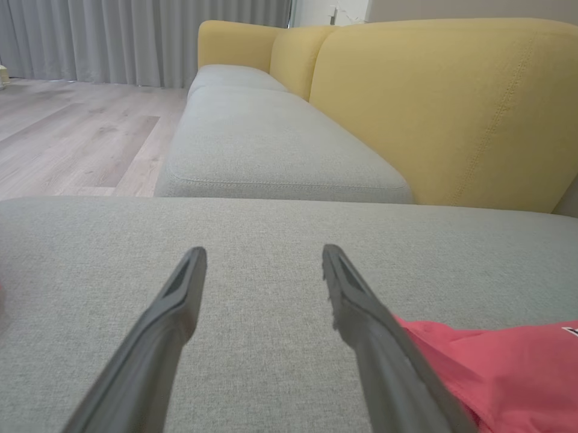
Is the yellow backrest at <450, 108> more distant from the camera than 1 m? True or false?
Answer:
false
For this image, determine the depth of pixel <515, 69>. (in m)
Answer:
About 0.551 m from the camera.
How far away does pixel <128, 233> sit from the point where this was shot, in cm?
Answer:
30.6 cm, roughly.
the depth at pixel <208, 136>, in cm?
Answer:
About 70.6 cm from the camera.
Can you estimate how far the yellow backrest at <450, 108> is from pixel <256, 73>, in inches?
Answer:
That's roughly 72.8 in.
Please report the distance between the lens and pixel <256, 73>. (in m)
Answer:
Maybe 2.200 m.
